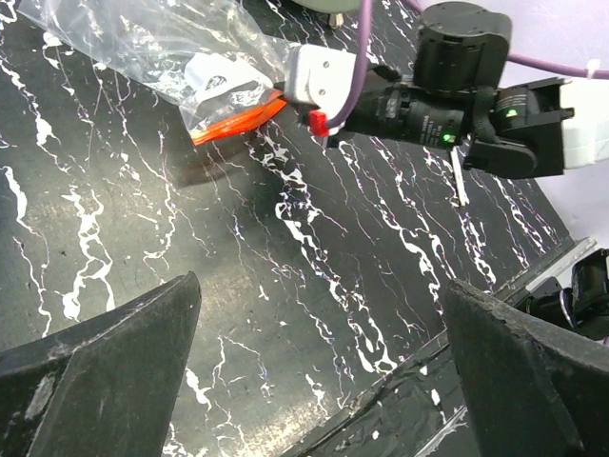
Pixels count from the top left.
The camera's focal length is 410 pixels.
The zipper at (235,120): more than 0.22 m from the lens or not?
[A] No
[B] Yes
[B] Yes
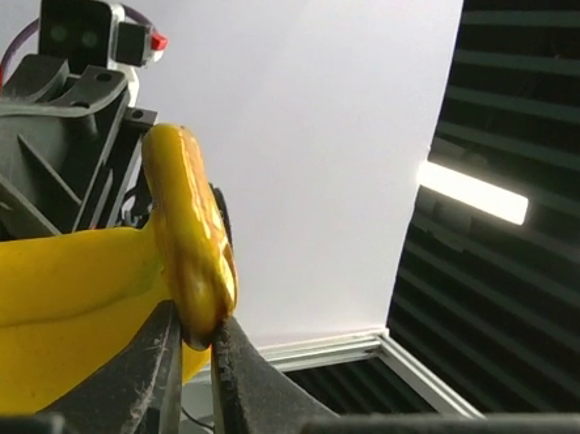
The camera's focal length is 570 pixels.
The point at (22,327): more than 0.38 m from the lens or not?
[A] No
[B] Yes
[A] No
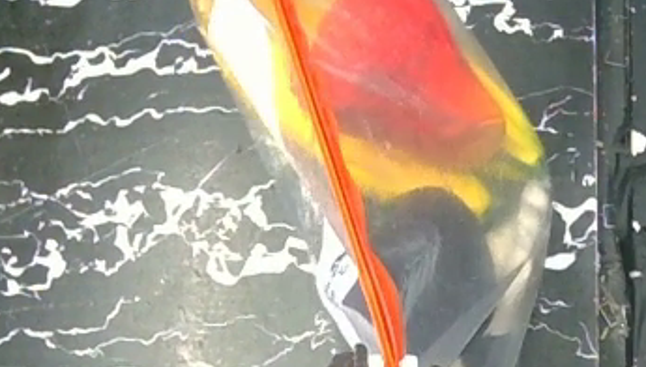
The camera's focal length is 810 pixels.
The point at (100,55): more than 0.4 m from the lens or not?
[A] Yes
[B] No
[A] Yes
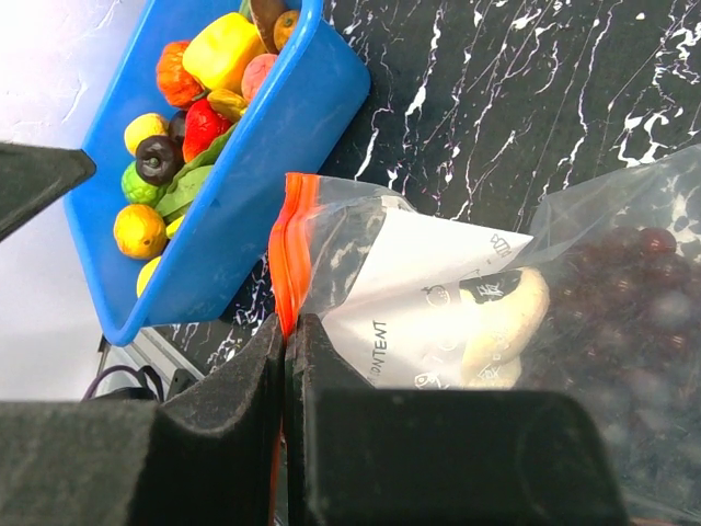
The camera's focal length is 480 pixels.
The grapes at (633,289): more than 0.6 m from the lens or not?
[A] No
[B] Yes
[A] No
